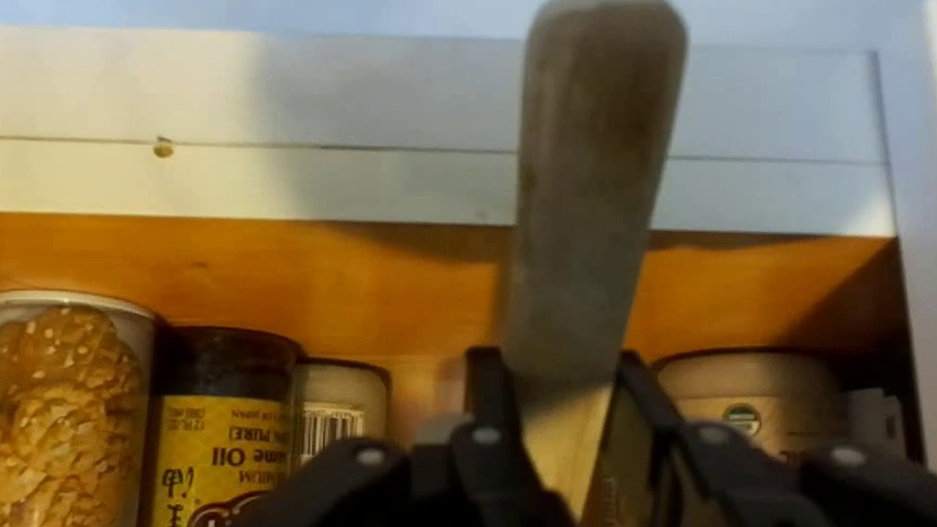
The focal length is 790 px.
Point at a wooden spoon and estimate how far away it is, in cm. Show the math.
Position in the image: (594, 171)
Edge pixels: (513, 236), (643, 258)
Span in the image = √((643 - 513)² + (258 - 236)²) = 132 px
Real span ≈ 2.2 cm
Distance = focal length · real span / span in the image = 790 · 2.2 / 132 = 13.2 cm
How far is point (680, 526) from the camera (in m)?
0.12
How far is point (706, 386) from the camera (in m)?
0.33
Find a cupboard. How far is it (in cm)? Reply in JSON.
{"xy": [139, 178], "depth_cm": 19.1}
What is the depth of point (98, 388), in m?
0.26
